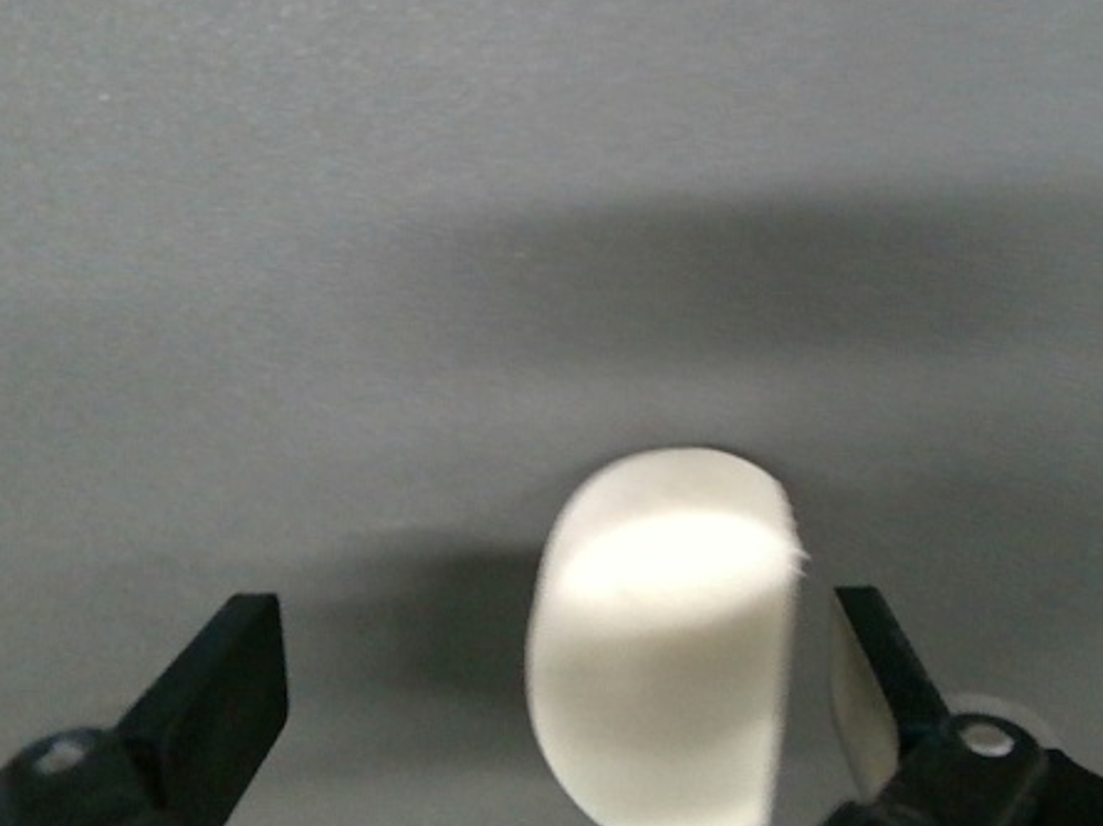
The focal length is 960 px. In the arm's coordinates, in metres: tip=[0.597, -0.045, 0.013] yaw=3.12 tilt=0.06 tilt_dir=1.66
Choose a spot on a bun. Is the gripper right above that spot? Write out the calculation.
Bun: at (661, 681)
Going straight down, the gripper lands at: (560, 654)
Gap right in the picture: about 0.017 m
Gap up in the picture: about -0.001 m
Picture right, in the arm's axes = (cos(yaw), sin(yaw)) = (cos(3.12), sin(3.12)) = (-1.000, 0.022)
Picture up, in the arm's axes = (-sin(yaw), cos(yaw)) = (-0.022, -1.000)
Move = gap right * picture right + gap up * picture up = 0.017 * (-1.000, 0.022) + (-0.001) * (-0.022, -1.000) = (-0.017, 0.001) m
Target = tip + move = (0.597, -0.045) + (-0.017, 0.001) = (0.580, -0.044) m
Distance to move = sqrt((-0.017)^2 + 0.001^2) = 0.017 m
Lined up (within 0.02 m)? 0.017 < 0.02, so yes
